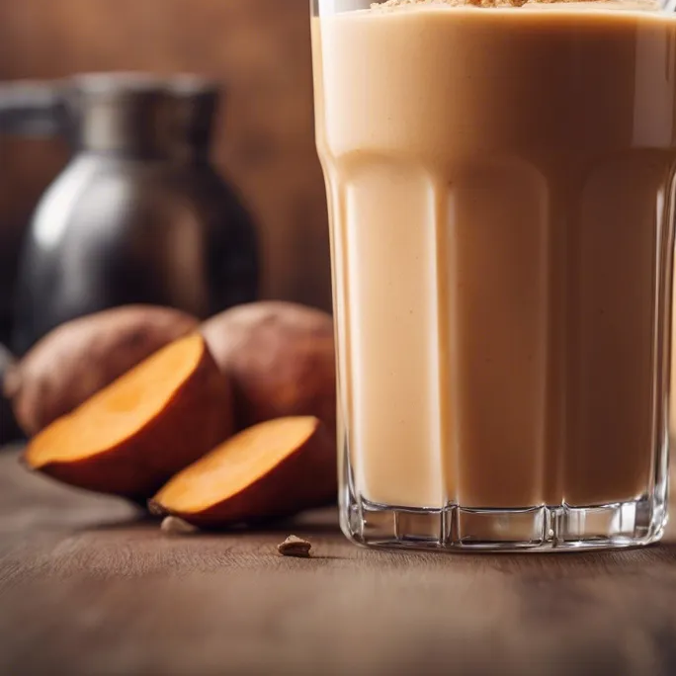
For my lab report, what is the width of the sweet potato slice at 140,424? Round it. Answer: Just about 1 inch.
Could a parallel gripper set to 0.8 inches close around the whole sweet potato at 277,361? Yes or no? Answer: no
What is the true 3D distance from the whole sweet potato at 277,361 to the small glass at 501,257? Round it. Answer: ~4 inches
